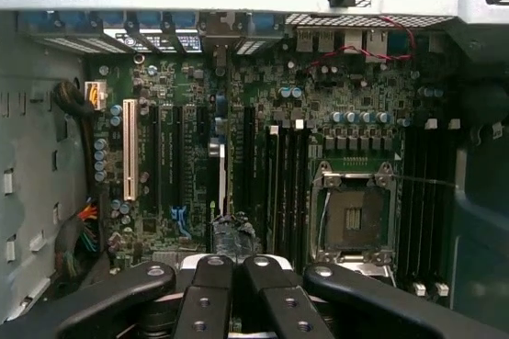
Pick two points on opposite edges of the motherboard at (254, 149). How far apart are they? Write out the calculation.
Real span ~ 27.2 cm
Edge pixels: (95, 149), (404, 149)
Span in the image = 404 - 95 = 309 px
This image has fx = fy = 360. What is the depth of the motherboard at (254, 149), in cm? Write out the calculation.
Depth = focal length * real span / span in the image = 360 * 27.2 / 309 = 31.7 cm
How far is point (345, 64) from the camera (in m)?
0.313
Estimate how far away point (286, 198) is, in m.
0.320
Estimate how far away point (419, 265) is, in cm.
32.6
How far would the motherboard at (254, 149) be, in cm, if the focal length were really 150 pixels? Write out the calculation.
Depth = focal length * real span / span in the image = 150 * 27.2 / 309 = 13.2 cm
